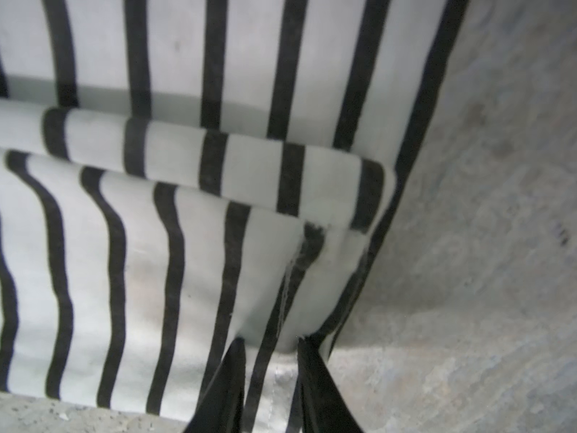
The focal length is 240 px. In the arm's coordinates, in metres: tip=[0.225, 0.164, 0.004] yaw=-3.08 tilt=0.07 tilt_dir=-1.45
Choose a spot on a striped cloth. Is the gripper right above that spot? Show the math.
Striped cloth: at (71, 280)
Going straight down, the gripper lands at: (265, 349)
Error right in the image ~ -0.070 m
Error up in the image ~ 0.029 m
Image right, in the arm's axes = (cos(yaw), sin(yaw)) = (cos(-3.08), sin(-3.08)) = (-0.998, -0.062)
Image up, in the arm's axes = (-sin(yaw), cos(yaw)) = (0.062, -0.998)
Move = error right * image right + error up * image up = -0.070 * (-0.998, -0.062) + 0.029 * (0.062, -0.998) = (0.072, -0.025) m
Target = tip + move = (0.225, 0.164) + (0.072, -0.025) = (0.297, 0.139) m
Length of the move = sqrt(0.072**2 + (-0.025)**2) = 0.076 m
Lined up (within 0.02 m)? 0.076 >= 0.02, so no
